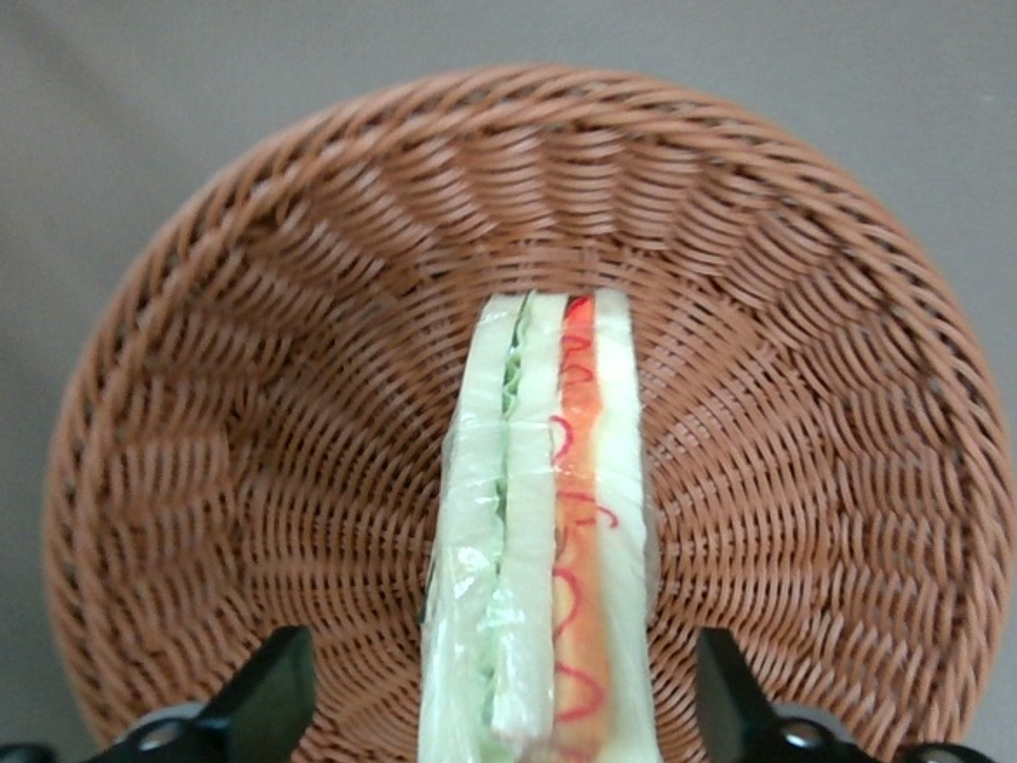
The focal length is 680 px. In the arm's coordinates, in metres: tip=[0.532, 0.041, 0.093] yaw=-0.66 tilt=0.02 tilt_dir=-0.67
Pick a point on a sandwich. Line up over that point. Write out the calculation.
Sandwich: at (540, 590)
Going straight down, the gripper lands at: (510, 640)
Offset right in the image ≈ 0.008 m
Offset up in the image ≈ 0.018 m
Image right, in the arm's axes = (cos(yaw), sin(yaw)) = (cos(-0.66), sin(-0.66)) = (0.790, -0.613)
Image up, in the arm's axes = (-sin(yaw), cos(yaw)) = (0.613, 0.790)
Move = offset right × image right + offset up × image up = 0.008 × (0.790, -0.613) + 0.018 × (0.613, 0.790) = (0.017, 0.009) m
Goal = tip + move = (0.532, 0.041) + (0.017, 0.009) = (0.549, 0.050) m
Distance to move = √(0.017² + 0.009²) = 0.019 m
Lined up to begin with (within 0.02 m)? 0.019 < 0.02, so yes
